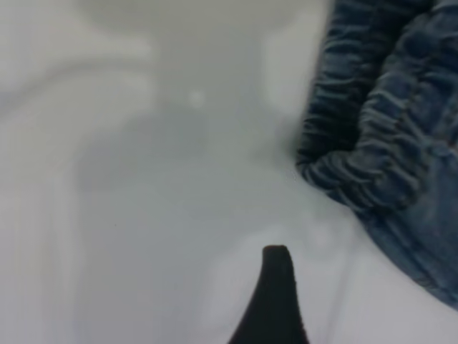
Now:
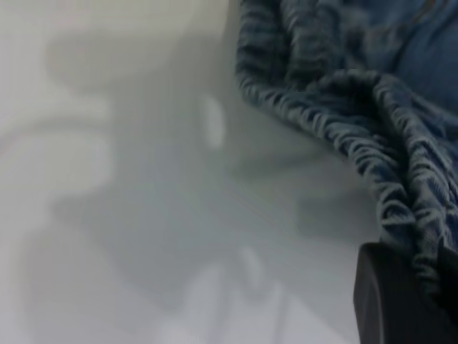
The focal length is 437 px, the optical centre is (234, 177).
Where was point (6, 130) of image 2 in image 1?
out of view
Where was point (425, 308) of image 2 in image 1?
on the gripper
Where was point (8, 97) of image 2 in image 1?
out of view
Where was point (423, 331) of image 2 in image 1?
on the gripper
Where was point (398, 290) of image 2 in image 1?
on the gripper
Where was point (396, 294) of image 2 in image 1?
on the gripper
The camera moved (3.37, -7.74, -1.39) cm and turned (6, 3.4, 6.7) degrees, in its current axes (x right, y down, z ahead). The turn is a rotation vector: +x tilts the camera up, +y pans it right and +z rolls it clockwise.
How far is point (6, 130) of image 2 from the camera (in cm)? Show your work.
Match in image 1: out of view, so can't triangulate
Depth ≈ 21.0 cm
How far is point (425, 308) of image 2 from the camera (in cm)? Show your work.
Match in image 1: it moves with the camera, so can't triangulate
Depth ≈ 9.4 cm
